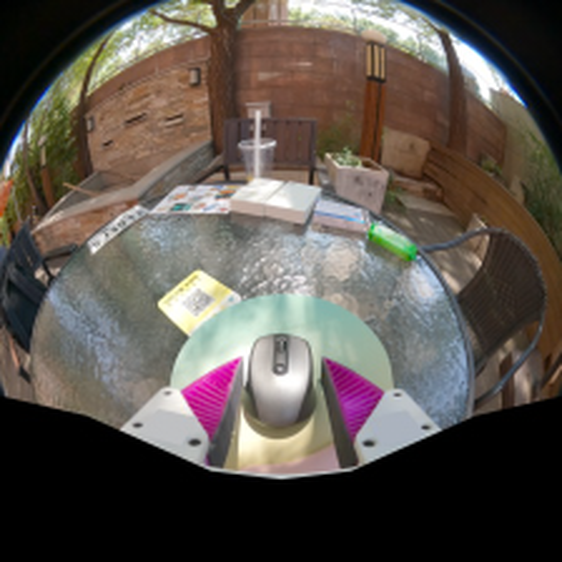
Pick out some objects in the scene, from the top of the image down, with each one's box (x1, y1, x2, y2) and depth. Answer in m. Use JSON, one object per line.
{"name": "black chair", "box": [196, 118, 316, 186], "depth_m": 0.929}
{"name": "clear plastic cup", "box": [238, 138, 276, 181], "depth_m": 0.456}
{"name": "white rectangular planter", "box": [324, 153, 389, 213], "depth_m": 1.476}
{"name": "blue white book", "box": [314, 201, 369, 233], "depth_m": 0.379}
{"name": "white sign strip", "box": [88, 206, 148, 253], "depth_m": 0.432}
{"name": "green plastic bottle", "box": [369, 221, 416, 261], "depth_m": 0.344}
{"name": "yellow QR code card", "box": [158, 271, 241, 336], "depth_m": 0.269}
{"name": "round pastel mouse pad", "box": [171, 294, 394, 474], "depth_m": 0.235}
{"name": "silver computer mouse", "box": [246, 334, 316, 427], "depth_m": 0.160}

